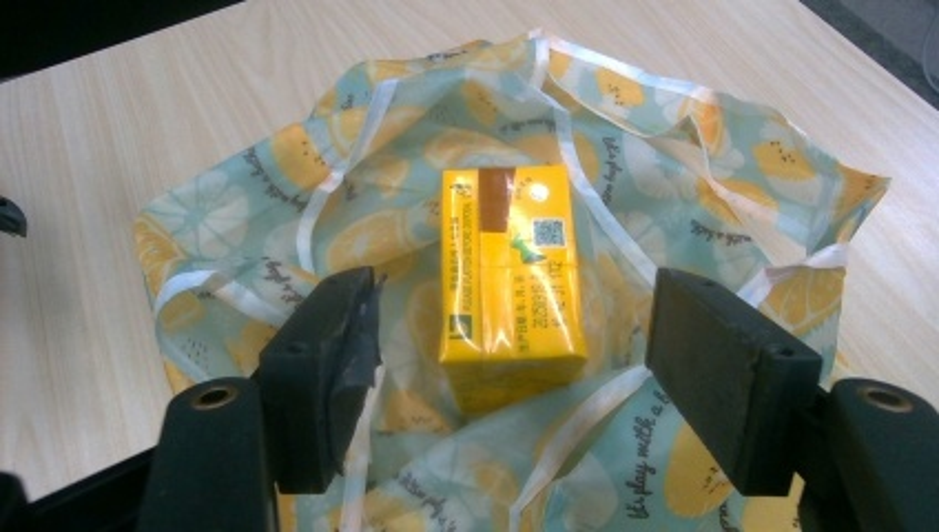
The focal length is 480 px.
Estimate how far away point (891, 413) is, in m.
0.06
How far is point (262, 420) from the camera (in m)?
0.06
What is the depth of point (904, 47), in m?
1.45
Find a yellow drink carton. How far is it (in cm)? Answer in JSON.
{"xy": [512, 271], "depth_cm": 13.5}
